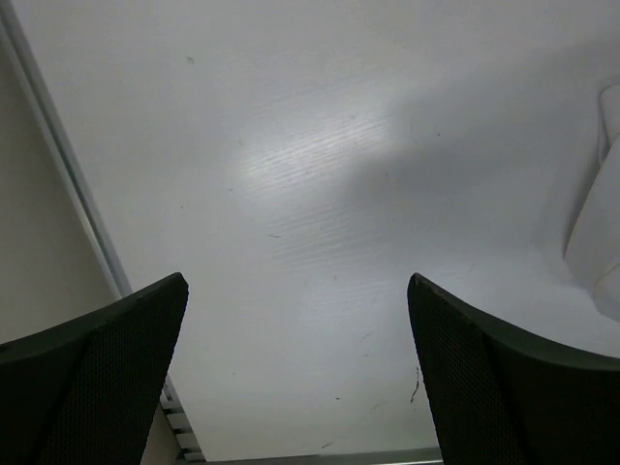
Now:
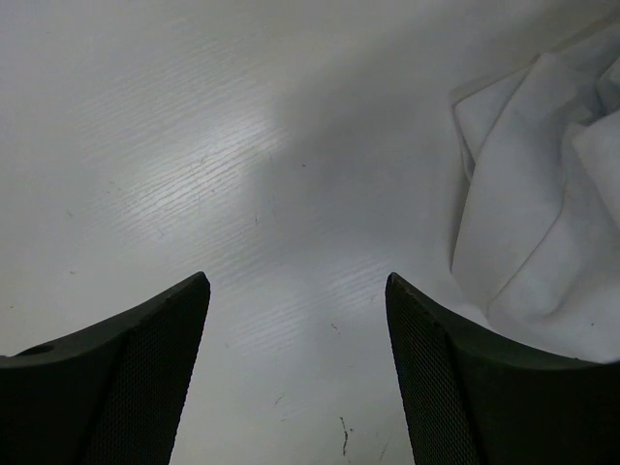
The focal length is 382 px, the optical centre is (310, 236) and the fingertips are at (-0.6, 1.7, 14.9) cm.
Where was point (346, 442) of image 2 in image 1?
[416, 391]
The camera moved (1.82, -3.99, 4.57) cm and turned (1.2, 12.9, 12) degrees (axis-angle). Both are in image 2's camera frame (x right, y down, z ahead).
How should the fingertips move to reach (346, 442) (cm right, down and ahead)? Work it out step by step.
Match in image 1: (416, 391)
Lens distortion: small
Corrected for the turn = (416, 391) rotated by (-1.2, -12.9, -12) degrees = (358, 377)
Disparity in y = 377 − 442 = -65 px
Pixels from centre = 377 − 236 = 141 px
Depth = (focal length × move down − pixels from centre × move ahead) / disparity = (382 × (-3.99) − 141 × 4.57) / (-65) = (-1524.18 − 644.37) / (-65) = -2168.55 / (-65) = 33.4 cm
Right of the camera ≈ 3.2 cm
Down from the camera ≈ 18.2 cm
From the fingertips = (right, down, depth) − fingertips = (3.2, 18.2, 33.4) − (-0.6, 1.7, 14.9) = (3.8, 16.5, 18.5) cm
If I closed now, would that point be between the fingertips? no
